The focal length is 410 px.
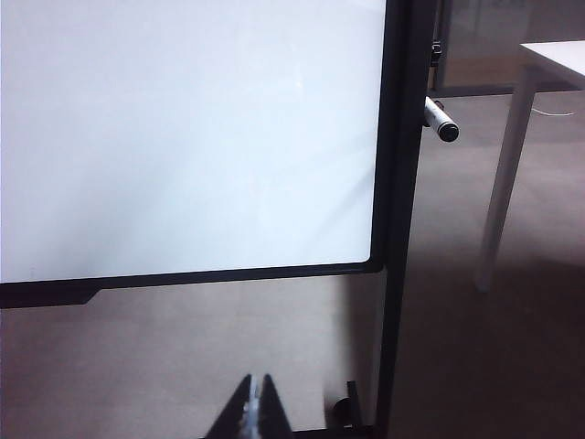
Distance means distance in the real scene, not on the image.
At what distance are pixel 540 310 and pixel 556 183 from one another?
960mm

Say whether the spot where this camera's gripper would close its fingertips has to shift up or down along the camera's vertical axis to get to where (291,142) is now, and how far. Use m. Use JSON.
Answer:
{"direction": "up", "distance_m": 0.110}

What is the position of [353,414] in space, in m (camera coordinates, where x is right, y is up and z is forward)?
(0.130, -0.461, 0.980)

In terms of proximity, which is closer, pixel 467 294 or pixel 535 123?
pixel 467 294

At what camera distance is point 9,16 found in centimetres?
32.4

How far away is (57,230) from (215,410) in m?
0.849

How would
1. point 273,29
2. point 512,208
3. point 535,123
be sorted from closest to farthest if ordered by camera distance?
point 273,29 → point 512,208 → point 535,123

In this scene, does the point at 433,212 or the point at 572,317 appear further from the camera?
the point at 433,212

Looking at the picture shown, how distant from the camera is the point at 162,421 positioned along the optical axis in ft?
3.593

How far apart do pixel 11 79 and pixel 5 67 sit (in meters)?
0.010

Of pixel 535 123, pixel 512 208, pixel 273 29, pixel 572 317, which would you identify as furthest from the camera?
pixel 535 123

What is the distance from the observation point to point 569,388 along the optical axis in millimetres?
1130

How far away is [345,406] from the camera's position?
1.048m

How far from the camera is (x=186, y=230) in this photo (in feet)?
1.443

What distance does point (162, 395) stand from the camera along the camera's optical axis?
3.811ft

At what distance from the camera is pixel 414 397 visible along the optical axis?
1.128 m

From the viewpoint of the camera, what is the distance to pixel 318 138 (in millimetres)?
396

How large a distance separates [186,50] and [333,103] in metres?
0.134

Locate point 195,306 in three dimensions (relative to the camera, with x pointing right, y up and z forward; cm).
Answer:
(-36.0, -31.1, 146.2)

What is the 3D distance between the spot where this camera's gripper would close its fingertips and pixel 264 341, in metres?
1.270

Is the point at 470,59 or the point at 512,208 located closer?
the point at 512,208

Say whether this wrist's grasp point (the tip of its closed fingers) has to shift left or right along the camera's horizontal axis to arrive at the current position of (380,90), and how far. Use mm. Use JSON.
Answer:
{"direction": "right", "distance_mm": 83}

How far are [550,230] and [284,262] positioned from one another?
1.663 m

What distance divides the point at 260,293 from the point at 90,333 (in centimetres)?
57.6

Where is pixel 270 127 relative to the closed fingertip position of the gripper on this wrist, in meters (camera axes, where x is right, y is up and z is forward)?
(-0.017, 0.122, 0.291)

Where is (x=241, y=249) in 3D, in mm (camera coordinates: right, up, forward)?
(-62, -34, 459)

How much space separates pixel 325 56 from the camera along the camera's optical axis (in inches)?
14.05
